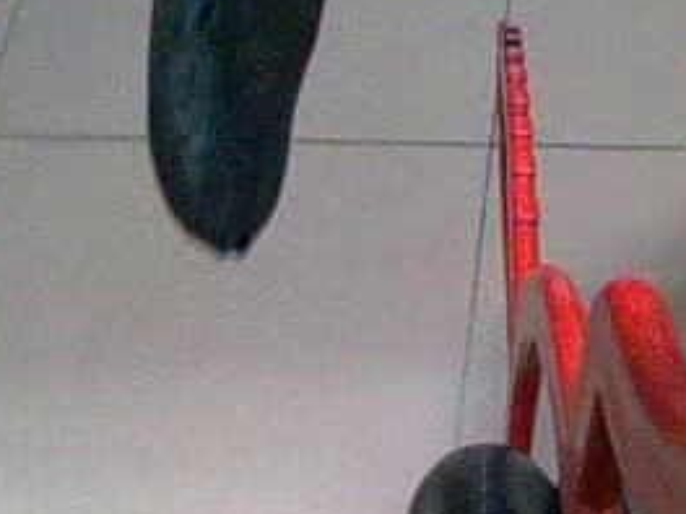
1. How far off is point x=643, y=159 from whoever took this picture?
90.6cm
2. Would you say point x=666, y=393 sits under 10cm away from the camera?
Yes
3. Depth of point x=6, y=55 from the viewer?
110.6cm
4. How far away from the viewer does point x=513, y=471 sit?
8.2cm
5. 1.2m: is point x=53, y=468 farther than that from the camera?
No
